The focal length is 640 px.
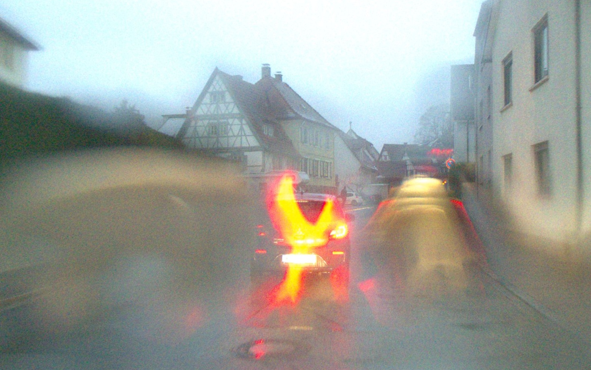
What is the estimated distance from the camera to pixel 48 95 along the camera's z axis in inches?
497

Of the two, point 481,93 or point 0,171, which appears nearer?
point 0,171

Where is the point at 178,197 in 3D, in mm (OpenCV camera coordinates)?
(-3808, 374, 21199)

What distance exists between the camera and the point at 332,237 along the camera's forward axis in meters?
9.64

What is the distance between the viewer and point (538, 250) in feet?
49.9

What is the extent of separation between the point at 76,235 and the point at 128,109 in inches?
323

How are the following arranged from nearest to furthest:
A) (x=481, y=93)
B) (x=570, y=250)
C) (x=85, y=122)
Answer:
(x=570, y=250) < (x=85, y=122) < (x=481, y=93)

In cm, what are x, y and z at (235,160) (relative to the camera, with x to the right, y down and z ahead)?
(-442, -173, 4787)

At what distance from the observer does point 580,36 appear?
12614mm

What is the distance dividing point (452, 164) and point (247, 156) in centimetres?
1717

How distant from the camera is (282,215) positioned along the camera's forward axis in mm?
9664

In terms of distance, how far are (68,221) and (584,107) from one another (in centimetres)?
1084

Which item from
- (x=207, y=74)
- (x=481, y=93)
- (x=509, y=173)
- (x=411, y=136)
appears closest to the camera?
(x=509, y=173)

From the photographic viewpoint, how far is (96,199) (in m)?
14.8

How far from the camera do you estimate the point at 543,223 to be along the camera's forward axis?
1504cm

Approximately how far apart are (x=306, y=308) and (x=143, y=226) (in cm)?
928

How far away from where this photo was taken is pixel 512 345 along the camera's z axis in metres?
6.50

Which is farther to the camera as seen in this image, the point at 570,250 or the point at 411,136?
the point at 411,136

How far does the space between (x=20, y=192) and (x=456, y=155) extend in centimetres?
3314

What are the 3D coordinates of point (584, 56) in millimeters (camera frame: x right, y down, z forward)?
(5902, -2493, 12944)

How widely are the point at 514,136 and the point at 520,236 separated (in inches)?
111

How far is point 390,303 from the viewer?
8942 millimetres

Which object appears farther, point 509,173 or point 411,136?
point 411,136
